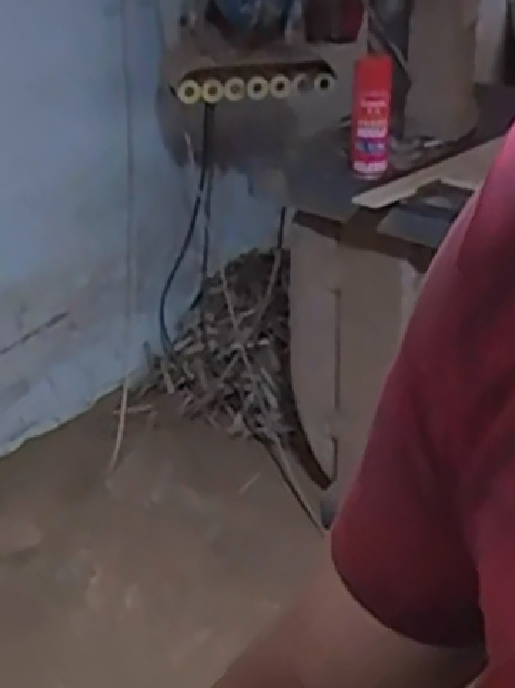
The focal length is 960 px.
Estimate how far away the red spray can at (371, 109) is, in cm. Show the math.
Endpoints: (376, 53), (368, 180)
True span ≈ 22.7 cm
Span in the image = √((376 − 368)² + (180 − 53)²) = 127 px
Depth = focal length × true span ÷ span in the image = 960 × 22.7 ÷ 127 = 171.6 cm
